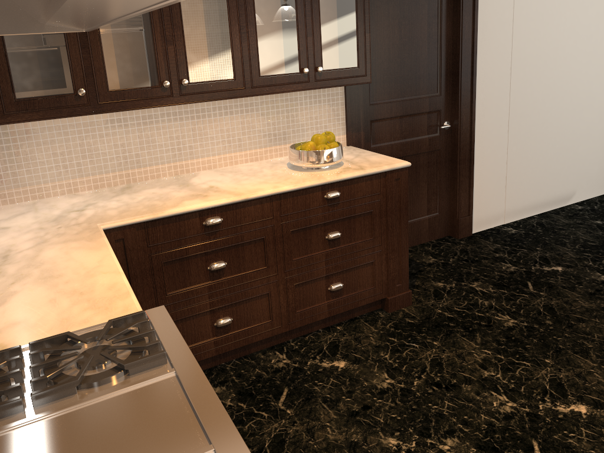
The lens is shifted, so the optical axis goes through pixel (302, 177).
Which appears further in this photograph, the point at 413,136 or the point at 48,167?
the point at 413,136

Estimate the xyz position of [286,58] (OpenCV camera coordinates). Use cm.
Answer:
(-9, -65, 283)

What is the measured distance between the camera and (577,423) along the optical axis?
7.16 feet

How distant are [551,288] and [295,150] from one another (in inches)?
73.8

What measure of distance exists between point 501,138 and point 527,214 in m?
0.80

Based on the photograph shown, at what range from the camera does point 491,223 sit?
4.34 meters

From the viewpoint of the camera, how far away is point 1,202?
102 inches

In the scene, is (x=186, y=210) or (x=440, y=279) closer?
(x=186, y=210)

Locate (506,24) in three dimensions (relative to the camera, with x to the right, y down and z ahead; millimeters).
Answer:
(1556, -1163, 3964)

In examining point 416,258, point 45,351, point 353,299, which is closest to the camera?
point 45,351

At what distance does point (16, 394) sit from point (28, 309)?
0.45m

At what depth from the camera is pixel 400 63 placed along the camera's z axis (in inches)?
145

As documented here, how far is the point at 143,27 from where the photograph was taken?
246 centimetres

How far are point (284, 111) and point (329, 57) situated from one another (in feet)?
1.52

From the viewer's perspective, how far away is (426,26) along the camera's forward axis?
3.72m

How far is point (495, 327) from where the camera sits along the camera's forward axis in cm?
292

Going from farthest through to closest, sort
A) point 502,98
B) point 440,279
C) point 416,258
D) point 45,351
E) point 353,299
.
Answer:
1. point 502,98
2. point 416,258
3. point 440,279
4. point 353,299
5. point 45,351

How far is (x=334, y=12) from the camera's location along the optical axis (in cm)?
291

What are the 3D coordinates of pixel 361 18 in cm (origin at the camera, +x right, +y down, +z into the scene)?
(35, -92, 300)

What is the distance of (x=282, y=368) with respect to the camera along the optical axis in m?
2.67

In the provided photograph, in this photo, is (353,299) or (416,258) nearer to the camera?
(353,299)

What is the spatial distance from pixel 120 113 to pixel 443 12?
2.37 metres

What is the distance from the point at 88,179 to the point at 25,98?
1.97 feet
